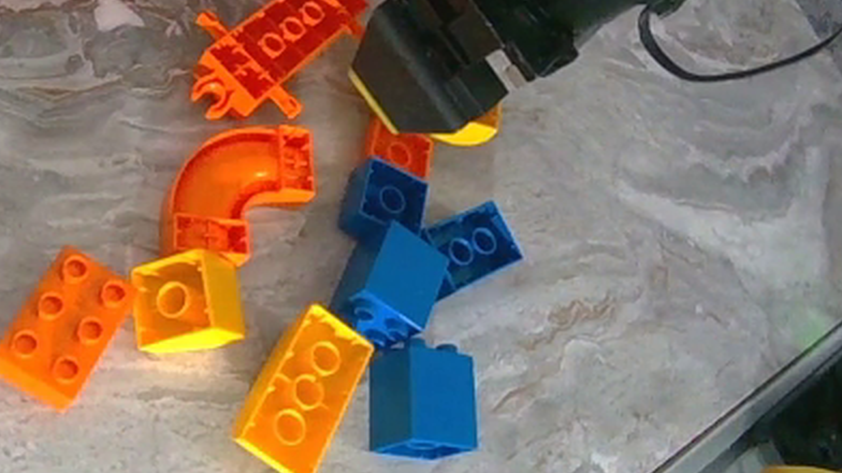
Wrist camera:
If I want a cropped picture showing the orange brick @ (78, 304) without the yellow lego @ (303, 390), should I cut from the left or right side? Right.
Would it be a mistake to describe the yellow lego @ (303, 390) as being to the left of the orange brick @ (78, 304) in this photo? Yes.
